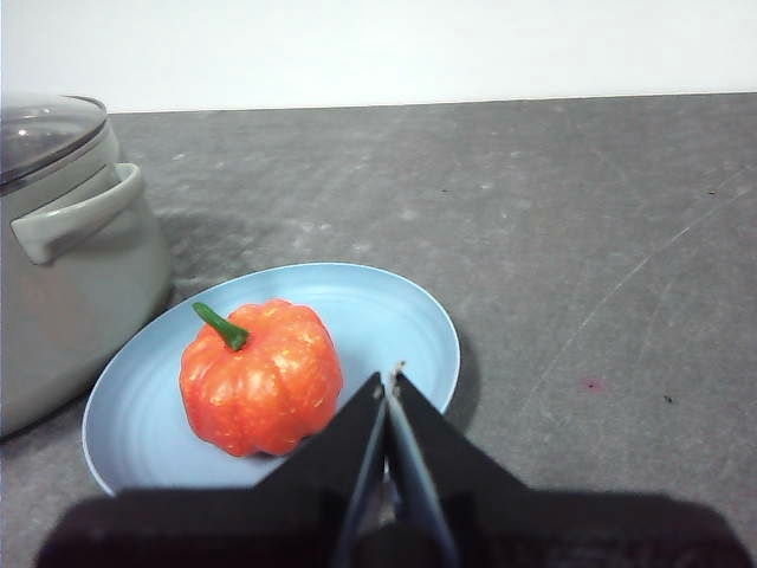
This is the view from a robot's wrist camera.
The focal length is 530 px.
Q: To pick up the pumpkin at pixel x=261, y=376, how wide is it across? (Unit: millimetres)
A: 74 millimetres
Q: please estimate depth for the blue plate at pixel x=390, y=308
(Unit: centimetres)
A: 34.8 centimetres
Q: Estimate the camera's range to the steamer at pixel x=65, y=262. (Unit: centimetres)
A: 27.7 centimetres
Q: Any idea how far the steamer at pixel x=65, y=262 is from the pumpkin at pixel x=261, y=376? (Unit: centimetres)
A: 12.7 centimetres
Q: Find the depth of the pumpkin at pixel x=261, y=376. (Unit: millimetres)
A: 243 millimetres
